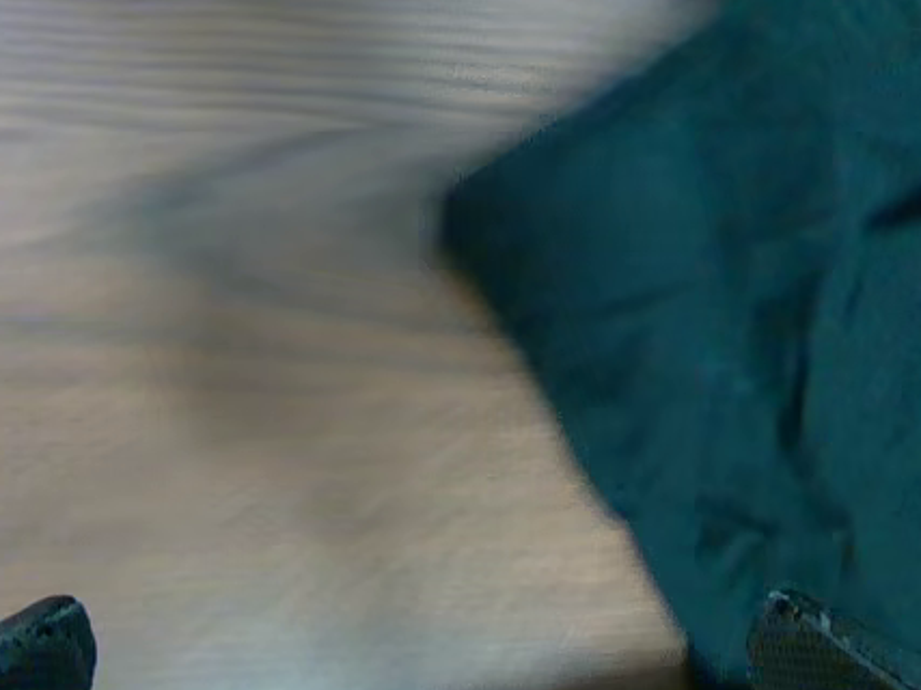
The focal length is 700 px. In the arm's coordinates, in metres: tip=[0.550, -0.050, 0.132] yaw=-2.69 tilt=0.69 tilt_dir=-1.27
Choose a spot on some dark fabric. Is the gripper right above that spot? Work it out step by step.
Dark fabric: pixel (779, 251)
Going straight down, the gripper lands at: (370, 579)
Gap right in the image ≈ 0.151 m
Gap up in the image ≈ 0.119 m
Image right, in the arm's axes = (cos(yaw), sin(yaw)) = (cos(-2.69), sin(-2.69)) = (-0.900, -0.436)
Image up, in the arm's axes = (-sin(yaw), cos(yaw)) = (0.436, -0.900)
Move = gap right * image right + gap up * image up = 0.151 * (-0.900, -0.436) + 0.119 * (0.436, -0.900) = (-0.084, -0.173) m
Target = tip + move = (0.550, -0.050) + (-0.084, -0.173) = (0.466, -0.223) m
Length of the move = sqrt((-0.084)^2 + (-0.173)^2) = 0.192 m
Lined up (within 0.02 m)? 0.192 >= 0.02, so no
